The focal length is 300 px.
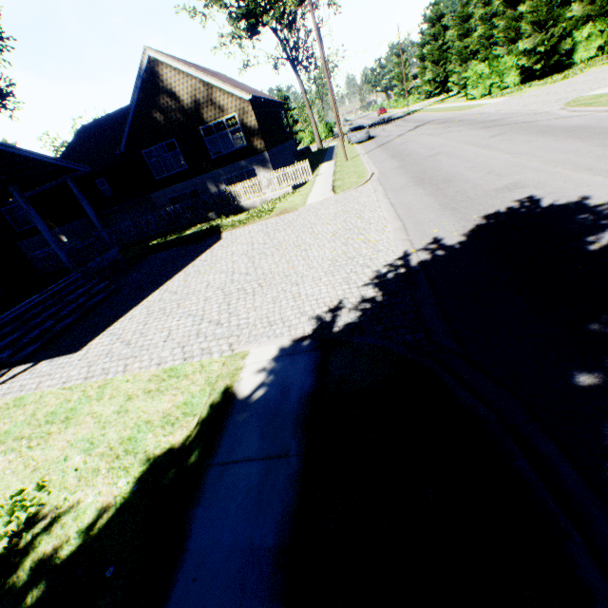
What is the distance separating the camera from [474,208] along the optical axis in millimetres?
7688

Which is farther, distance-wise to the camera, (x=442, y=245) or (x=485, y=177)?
(x=485, y=177)

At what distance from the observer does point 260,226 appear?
536 inches

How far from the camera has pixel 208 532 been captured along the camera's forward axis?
290 cm

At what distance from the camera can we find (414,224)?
26.3 ft

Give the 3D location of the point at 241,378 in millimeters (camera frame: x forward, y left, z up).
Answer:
(4723, 967, -1159)

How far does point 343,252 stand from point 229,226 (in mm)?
9654

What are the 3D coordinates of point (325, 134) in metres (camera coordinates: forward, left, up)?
(56.59, -3.98, 31.57)

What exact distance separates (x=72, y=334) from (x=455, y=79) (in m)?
50.0

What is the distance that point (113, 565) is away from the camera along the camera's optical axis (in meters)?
3.03

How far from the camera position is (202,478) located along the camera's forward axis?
3422mm

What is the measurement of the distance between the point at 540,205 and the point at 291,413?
7.02m

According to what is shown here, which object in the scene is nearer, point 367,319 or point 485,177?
point 367,319

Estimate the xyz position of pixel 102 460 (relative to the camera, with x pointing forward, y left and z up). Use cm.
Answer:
(433, 288, -223)

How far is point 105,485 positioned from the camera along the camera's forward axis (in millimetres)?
3916

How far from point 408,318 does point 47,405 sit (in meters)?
7.18

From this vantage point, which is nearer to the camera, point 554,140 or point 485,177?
point 485,177

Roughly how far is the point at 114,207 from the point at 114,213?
1.84 meters

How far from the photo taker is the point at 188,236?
686 inches

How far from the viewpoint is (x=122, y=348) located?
7.30m

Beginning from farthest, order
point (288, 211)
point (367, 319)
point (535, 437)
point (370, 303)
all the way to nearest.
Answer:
point (288, 211) → point (370, 303) → point (367, 319) → point (535, 437)

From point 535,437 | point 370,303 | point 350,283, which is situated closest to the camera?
point 535,437

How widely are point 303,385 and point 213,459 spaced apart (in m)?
1.41
